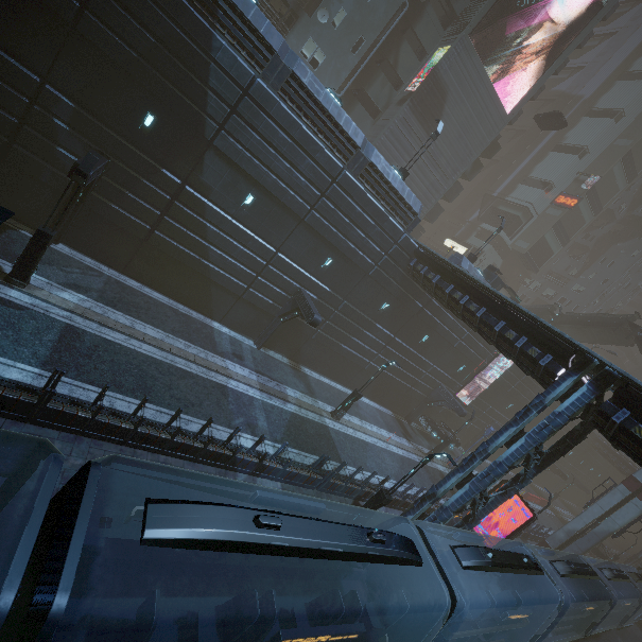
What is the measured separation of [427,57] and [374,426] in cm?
3188

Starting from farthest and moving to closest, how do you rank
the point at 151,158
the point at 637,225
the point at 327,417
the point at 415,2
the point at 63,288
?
1. the point at 637,225
2. the point at 415,2
3. the point at 327,417
4. the point at 151,158
5. the point at 63,288

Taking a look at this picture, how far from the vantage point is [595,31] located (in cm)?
5452

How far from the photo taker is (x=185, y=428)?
12993mm

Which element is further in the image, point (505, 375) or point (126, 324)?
point (505, 375)

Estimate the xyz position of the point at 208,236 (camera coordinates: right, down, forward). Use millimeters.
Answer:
(-6079, -4603, 18445)

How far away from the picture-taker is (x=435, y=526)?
14.4m

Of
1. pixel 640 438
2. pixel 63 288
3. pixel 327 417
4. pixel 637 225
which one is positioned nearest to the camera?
pixel 640 438

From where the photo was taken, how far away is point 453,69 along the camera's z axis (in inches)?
1106

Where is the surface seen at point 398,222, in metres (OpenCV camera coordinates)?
(5.20, -6.61, 22.61)

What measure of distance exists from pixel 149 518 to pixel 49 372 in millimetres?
9223

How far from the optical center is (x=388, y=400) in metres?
31.1

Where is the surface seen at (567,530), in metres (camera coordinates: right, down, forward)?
(20.96, 17.78, 28.73)

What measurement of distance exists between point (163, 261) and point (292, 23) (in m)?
21.2

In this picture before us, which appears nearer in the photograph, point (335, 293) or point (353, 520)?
point (353, 520)

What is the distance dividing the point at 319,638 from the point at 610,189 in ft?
212

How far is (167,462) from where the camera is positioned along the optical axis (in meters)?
11.3

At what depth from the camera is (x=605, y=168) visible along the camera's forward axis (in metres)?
46.1

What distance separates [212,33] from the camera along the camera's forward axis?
14182 millimetres

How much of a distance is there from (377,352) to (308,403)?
327 inches

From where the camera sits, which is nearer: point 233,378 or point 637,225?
point 233,378

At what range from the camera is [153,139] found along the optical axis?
51.4 feet

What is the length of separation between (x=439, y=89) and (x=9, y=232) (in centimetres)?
3159
